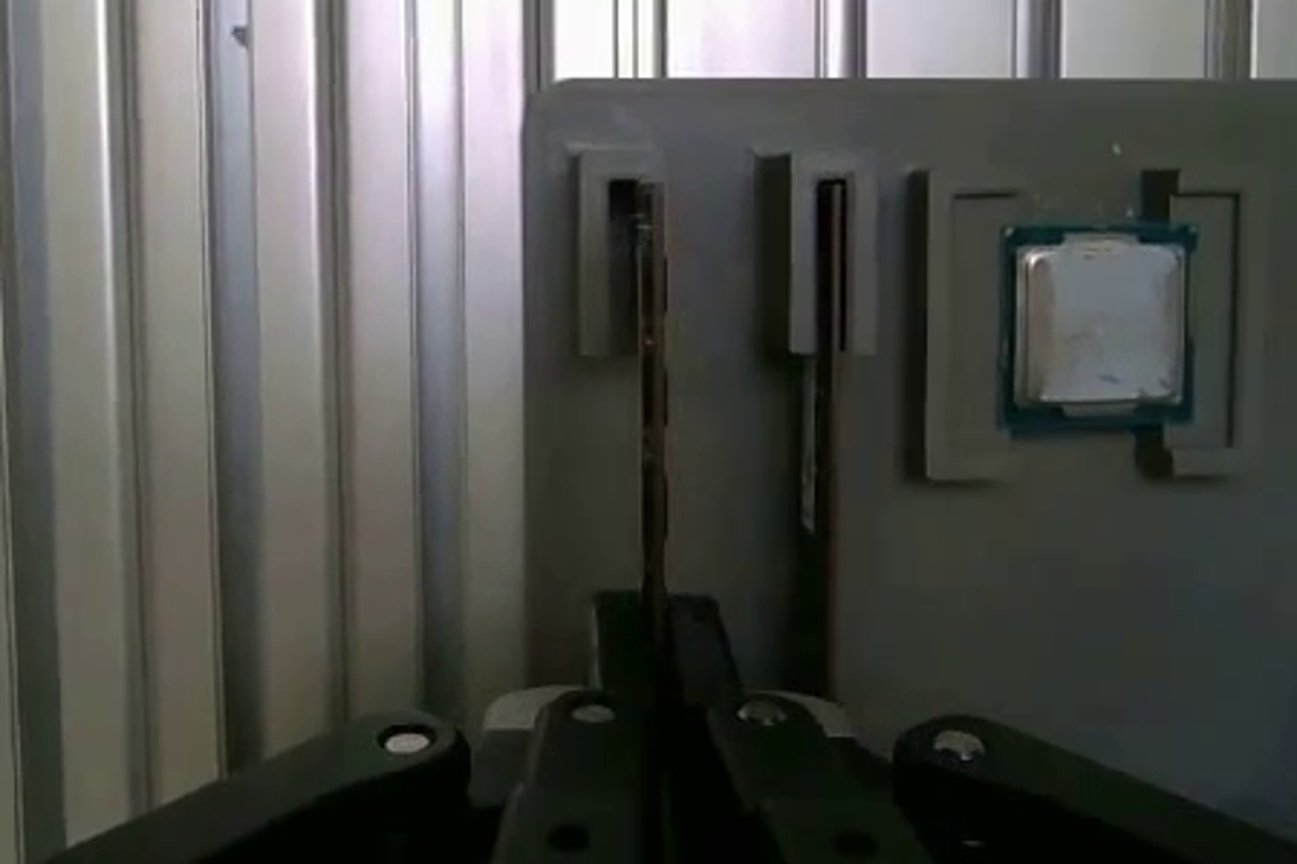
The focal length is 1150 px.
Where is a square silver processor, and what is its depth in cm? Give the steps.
Pixel: (1099, 348)
Edge pixels: (1100, 235), (1100, 411)
Span in the image = 411 - 235 = 176 px
Real span ≈ 3.2 cm
Depth = focal length · real span / span in the image = 1150 · 3.2 / 176 = 20.9 cm
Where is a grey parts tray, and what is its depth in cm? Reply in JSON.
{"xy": [1125, 588], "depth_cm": 22.1}
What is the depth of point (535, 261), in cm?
21.5
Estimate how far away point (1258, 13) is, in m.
0.225
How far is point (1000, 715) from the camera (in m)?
0.222
